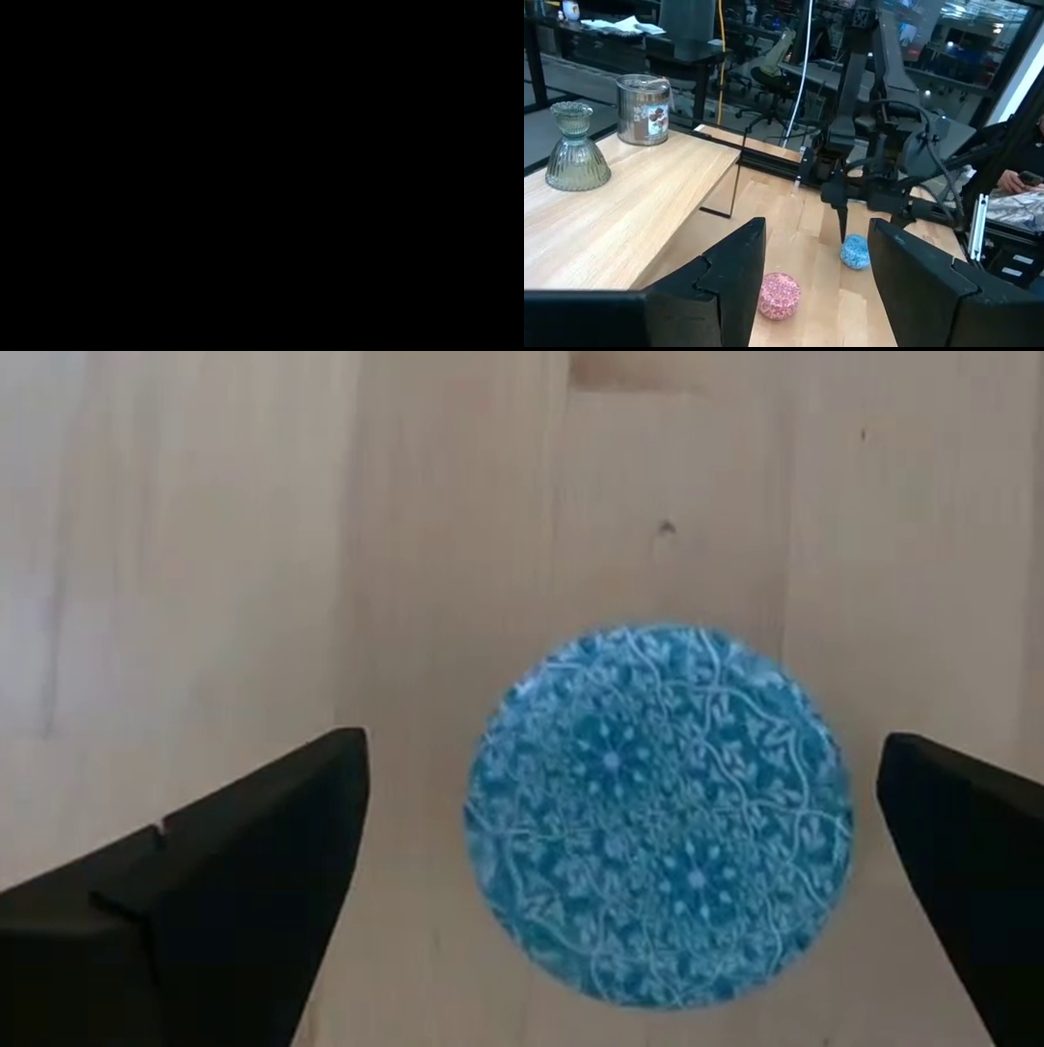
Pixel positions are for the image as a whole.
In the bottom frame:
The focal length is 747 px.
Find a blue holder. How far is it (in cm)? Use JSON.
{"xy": [659, 818], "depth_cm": 11.6}
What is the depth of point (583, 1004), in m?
0.157
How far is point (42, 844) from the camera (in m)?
0.171
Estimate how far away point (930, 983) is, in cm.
14.9
